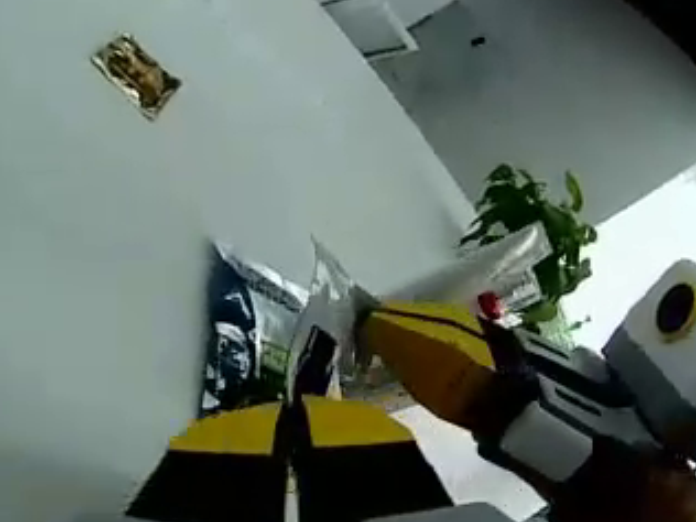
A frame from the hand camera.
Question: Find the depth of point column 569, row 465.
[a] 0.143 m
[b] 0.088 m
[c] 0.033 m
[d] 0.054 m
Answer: a

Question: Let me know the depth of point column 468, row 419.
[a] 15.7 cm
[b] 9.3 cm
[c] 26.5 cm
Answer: a

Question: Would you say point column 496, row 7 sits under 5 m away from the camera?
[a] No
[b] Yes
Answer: b

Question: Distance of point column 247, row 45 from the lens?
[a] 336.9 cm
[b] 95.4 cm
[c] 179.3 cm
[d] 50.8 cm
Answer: d

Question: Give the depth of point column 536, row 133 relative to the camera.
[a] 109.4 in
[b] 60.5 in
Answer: a

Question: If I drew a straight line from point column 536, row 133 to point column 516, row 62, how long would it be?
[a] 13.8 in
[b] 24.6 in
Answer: b

